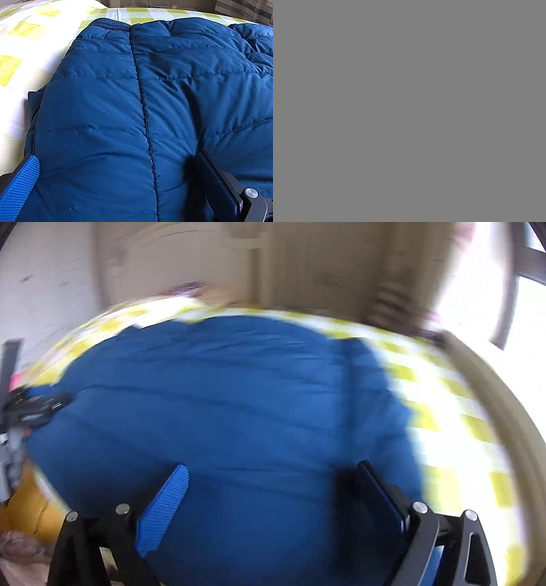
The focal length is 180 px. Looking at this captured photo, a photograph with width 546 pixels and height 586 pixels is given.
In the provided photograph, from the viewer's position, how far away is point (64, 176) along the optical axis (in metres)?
0.10

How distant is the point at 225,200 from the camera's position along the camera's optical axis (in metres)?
0.07

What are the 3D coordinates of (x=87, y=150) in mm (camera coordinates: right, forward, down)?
(-28, 102, 23)

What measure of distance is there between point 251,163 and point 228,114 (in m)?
0.04

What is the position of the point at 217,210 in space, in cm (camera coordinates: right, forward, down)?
(4.3, 7.7, 5.0)

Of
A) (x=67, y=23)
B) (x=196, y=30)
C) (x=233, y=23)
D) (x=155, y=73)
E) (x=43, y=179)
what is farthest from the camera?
(x=233, y=23)

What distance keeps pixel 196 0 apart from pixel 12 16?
1.19 metres

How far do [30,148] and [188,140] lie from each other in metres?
0.11

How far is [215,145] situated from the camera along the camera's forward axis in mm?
113

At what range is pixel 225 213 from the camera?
0.07 m

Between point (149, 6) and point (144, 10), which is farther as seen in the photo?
point (149, 6)

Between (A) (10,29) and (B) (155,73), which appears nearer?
(B) (155,73)

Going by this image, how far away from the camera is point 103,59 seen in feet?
0.52

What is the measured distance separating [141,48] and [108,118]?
93 mm

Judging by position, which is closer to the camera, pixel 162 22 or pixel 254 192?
pixel 254 192

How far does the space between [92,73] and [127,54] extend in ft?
0.15

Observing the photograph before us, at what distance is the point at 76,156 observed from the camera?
10.0 centimetres

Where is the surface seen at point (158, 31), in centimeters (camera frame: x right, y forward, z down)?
(2.9, 20.8, -9.6)

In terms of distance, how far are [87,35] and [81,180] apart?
17.0cm

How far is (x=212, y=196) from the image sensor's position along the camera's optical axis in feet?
0.28

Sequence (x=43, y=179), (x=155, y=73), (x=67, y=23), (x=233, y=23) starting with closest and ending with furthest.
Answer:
(x=43, y=179), (x=155, y=73), (x=67, y=23), (x=233, y=23)

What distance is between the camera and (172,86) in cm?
13.9

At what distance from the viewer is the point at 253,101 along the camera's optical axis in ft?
0.41
